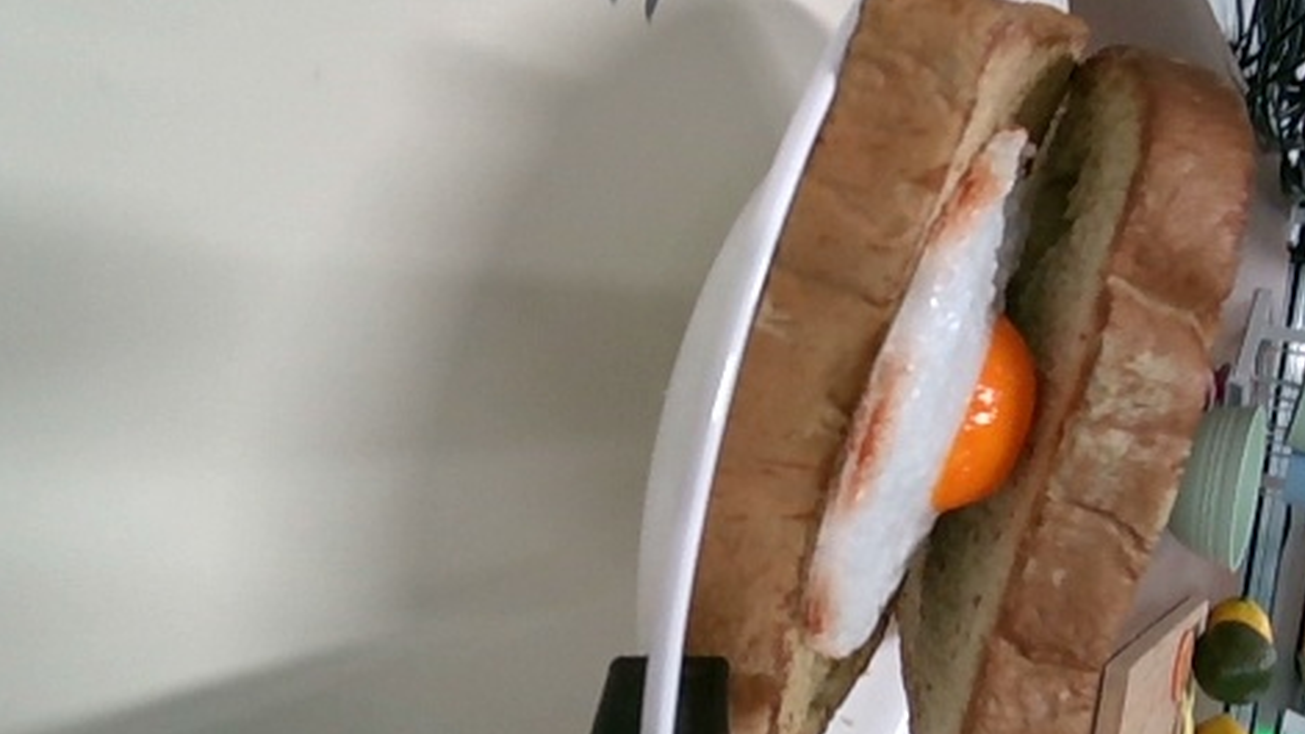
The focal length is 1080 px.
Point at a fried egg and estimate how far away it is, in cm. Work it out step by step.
Position in the image: (948, 427)
Opposite edges: (851, 649), (1022, 216)
Size in pixels = √((1022 − 851)² + (649 − 216)²) = 466 px
Real size ≈ 7.3 cm
Distance from the camera = focal length × real size / size in pixels = 1080 × 7.3 / 466 = 16.9 cm
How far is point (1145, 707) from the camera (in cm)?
75.3
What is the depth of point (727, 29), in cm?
23.5
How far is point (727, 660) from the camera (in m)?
0.15
